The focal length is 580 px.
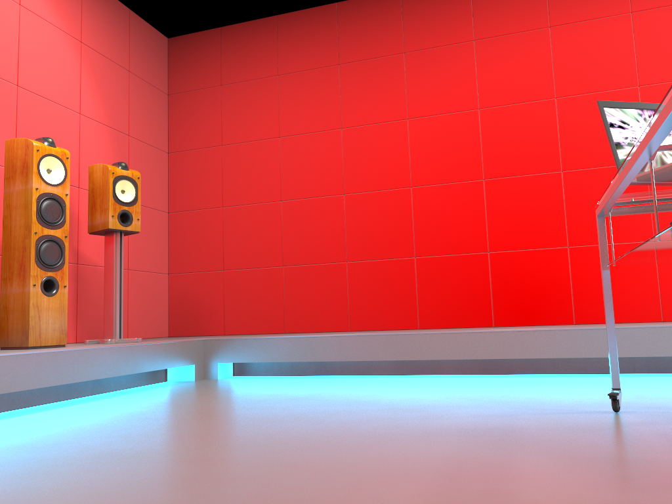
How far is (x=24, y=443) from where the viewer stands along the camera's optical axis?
5.68ft

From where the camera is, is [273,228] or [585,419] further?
[273,228]

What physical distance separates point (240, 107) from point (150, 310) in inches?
68.1

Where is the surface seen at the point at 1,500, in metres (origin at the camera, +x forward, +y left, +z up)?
(1.15, 0.66, -0.49)

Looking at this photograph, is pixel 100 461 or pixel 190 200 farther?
pixel 190 200

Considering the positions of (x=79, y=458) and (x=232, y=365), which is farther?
(x=232, y=365)

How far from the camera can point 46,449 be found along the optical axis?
1.63 meters

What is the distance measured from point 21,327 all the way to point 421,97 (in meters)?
2.92

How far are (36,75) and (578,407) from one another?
3443mm

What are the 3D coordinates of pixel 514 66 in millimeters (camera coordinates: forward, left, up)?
(3984, -1220, 1269)

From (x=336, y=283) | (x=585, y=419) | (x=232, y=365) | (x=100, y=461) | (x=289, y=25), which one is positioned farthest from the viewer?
(x=289, y=25)

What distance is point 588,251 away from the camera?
372cm

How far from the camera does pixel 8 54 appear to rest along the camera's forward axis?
3.33 metres

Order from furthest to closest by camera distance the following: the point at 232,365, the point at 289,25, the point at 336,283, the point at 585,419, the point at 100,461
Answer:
the point at 289,25 → the point at 336,283 → the point at 232,365 → the point at 585,419 → the point at 100,461

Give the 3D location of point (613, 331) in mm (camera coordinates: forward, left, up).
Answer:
(1933, -923, -263)

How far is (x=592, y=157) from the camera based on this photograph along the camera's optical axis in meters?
3.77

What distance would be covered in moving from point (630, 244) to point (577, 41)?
140cm

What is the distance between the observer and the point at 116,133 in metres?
4.19

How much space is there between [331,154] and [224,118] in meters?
0.98

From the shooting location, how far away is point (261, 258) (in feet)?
14.5

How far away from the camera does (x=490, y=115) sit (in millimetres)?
4003

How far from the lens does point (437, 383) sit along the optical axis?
291 cm

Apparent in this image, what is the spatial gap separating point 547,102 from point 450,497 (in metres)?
3.40
